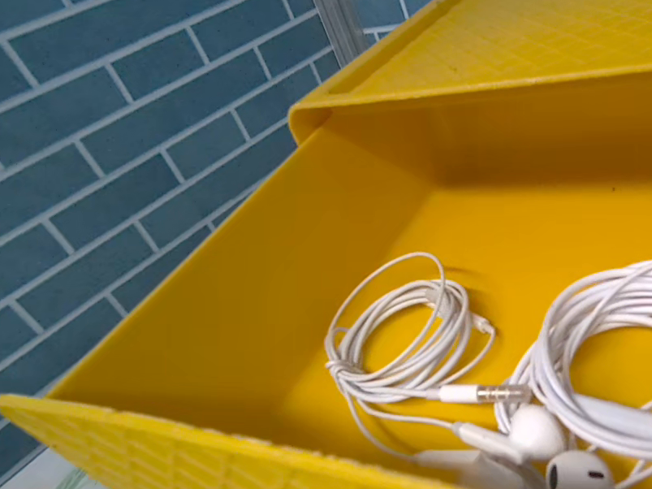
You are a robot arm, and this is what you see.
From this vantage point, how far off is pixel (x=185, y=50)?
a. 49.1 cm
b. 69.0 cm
b
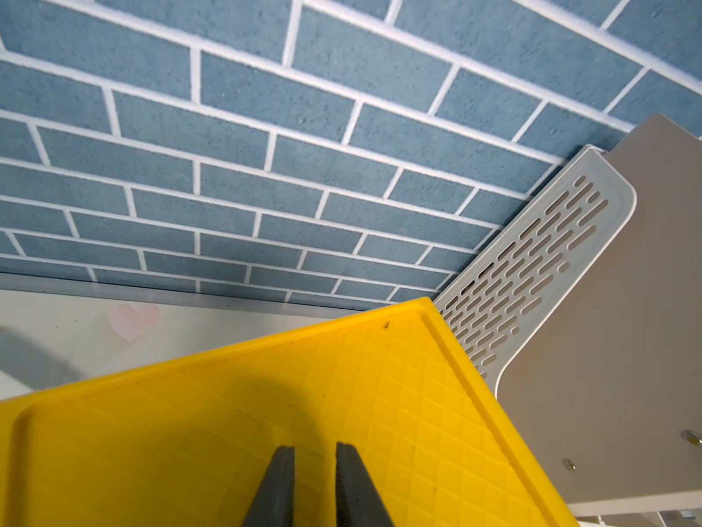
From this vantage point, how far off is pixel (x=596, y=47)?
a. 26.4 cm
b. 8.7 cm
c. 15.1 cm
a
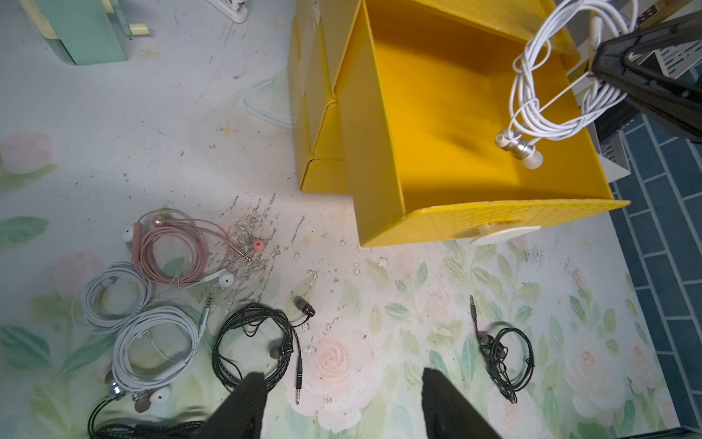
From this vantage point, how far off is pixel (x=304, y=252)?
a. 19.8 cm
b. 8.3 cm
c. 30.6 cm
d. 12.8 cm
c
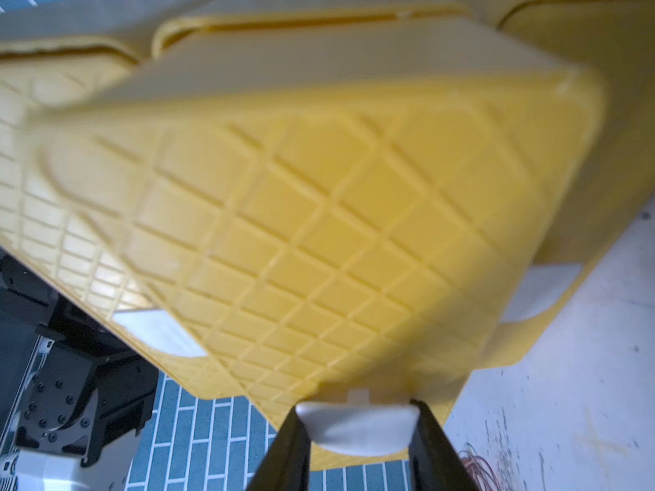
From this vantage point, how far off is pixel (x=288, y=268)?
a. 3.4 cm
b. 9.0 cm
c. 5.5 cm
c
